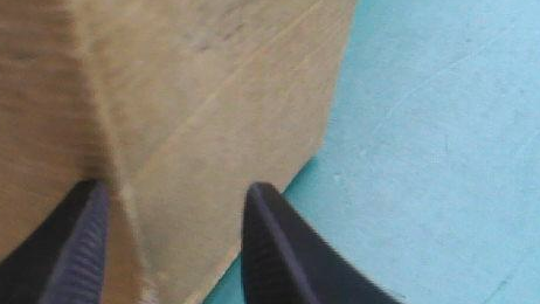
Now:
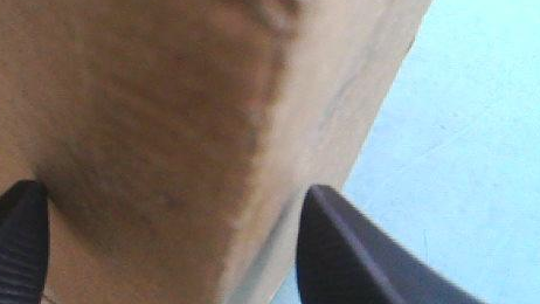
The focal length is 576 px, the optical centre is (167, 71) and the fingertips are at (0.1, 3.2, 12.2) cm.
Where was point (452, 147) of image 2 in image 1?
[478, 58]
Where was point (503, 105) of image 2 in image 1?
[532, 16]
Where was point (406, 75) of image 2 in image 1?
out of view
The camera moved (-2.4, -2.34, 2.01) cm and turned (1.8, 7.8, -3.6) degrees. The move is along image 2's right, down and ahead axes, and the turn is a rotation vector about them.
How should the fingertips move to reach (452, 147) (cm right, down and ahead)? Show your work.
Match in image 1: (478, 58)
Lens distortion: small
With the camera's turn undone = (478, 58) rotated by (-1.8, -7.8, 3.6) degrees = (383, 92)
Parallax in x = 383 - 452 = -69 px
Pixels from centre = 383 - 167 = 216 px
Depth = (focal length * move right - pixels from centre * move ahead) / parallax = (576 * (-2.4) - 216 * 2.01) / (-69) = (-1382.4 - 434.16) / (-69) = -1816.56 / (-69) = 26.3 cm
Right of the camera = (x - centre x) * depth / focal length = (452 - 167) * 26.3 / 576 = 13.0 cm
Down from the camera = (y - centre y) * depth / focal length = (147 - 71) * 26.3 / 576 = 3.5 cm
Offset = (right, down, depth) - fingertips = (13.0, 3.5, 26.3) - (0.1, 3.2, 12.2) = (12.9, 0.3, 14.1) cm
Would closing now pinch that exact spot? no
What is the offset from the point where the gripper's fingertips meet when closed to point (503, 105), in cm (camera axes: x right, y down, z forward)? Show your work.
Match in image 1: (532, 16)
Lens distortion: small
With the camera's turn undone = (532, 16) rotated by (-1.8, -7.8, 3.6) degrees = (432, 56)
Parallax in x = 432 - 503 = -71 px
Pixels from centre = 432 - 167 = 265 px
Depth = (focal length * move right - pixels from centre * move ahead) / parallax = (576 * (-2.4) - 265 * 2.01) / (-71) = (-1382.4 - 532.65) / (-71) = -1915.05 / (-71) = 27.0 cm
Right of the camera: about 15.6 cm
Down from the camera: about 1.6 cm
Offset = (right, down, depth) - fingertips = (15.6, 1.6, 27.0) - (0.1, 3.2, 12.2) = (15.5, -1.6, 14.8) cm
Would closing now pinch that exact spot? no
